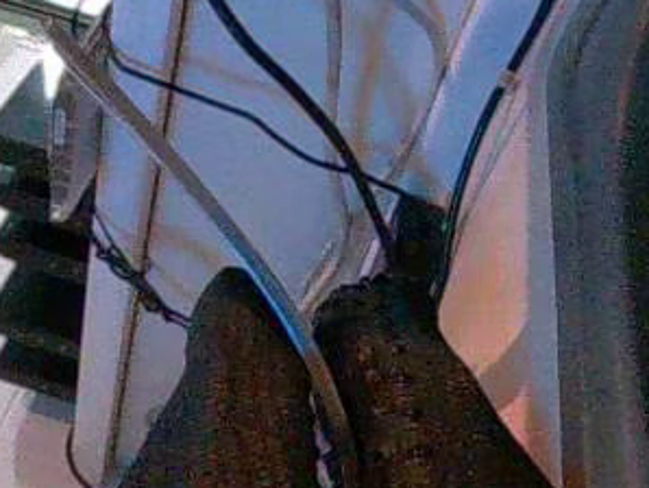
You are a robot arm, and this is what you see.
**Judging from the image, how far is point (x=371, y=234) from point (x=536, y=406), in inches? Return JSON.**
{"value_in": 11}

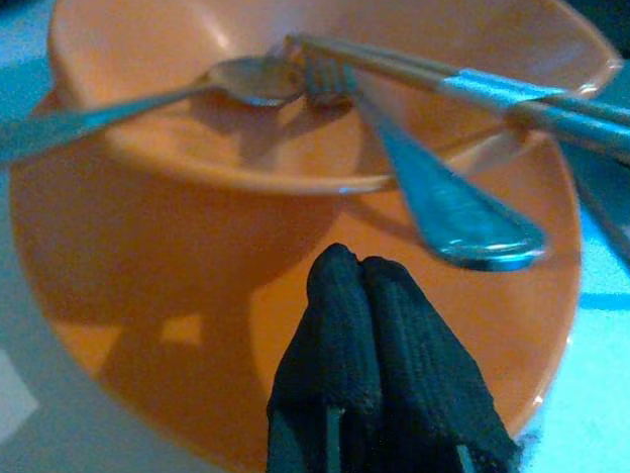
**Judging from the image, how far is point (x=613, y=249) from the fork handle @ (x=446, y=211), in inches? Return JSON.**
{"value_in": 6}

